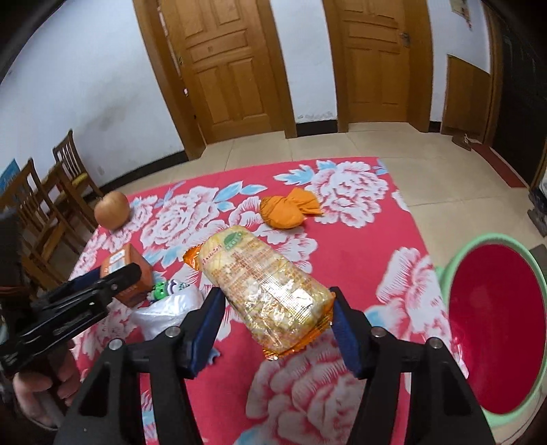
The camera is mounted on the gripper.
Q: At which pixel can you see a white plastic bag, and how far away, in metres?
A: x=168, y=308, 0.155 meters
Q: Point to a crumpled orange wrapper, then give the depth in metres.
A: x=287, y=212, 0.213 meters
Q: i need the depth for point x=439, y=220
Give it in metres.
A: ~0.829 meters
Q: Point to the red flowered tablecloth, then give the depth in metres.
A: x=359, y=246, 0.194 meters
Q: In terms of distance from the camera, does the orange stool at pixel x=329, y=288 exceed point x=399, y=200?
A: I don't see the orange stool anywhere in the frame.
